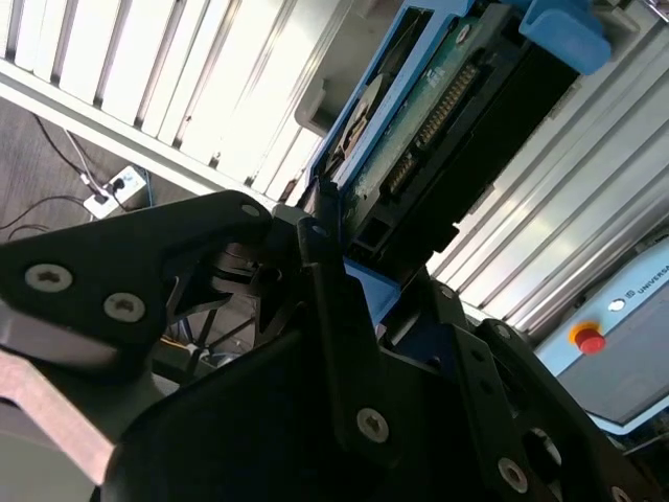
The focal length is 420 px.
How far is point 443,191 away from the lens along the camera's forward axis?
0.115 meters

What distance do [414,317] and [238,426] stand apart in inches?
2.85

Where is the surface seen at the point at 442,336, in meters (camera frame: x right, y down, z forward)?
(0.028, 0.022, 0.104)

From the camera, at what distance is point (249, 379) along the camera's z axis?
71mm

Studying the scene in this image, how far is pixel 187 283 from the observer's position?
0.324ft

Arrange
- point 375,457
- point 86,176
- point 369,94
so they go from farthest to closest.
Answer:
1. point 86,176
2. point 369,94
3. point 375,457

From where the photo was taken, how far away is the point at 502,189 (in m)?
0.436

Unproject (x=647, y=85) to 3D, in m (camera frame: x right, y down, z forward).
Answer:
(0.290, -0.151, 0.378)

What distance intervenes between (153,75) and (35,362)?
387 mm

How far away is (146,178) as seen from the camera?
4.332 feet

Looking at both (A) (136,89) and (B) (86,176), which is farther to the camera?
(B) (86,176)

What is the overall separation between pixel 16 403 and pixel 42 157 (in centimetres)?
154.8

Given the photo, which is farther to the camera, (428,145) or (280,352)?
(428,145)

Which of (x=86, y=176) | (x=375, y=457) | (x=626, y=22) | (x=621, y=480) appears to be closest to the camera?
(x=375, y=457)

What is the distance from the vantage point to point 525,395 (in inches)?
4.09

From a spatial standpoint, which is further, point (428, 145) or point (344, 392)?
point (428, 145)

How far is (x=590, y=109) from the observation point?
39.0 centimetres

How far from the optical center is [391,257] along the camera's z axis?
12.6 cm

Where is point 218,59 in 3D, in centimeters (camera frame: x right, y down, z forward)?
(-10.3, -17.2, 37.4)

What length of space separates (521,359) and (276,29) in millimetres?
349

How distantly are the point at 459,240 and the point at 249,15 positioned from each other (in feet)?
1.016

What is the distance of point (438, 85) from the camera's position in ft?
0.374

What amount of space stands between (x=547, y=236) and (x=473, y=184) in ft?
1.329
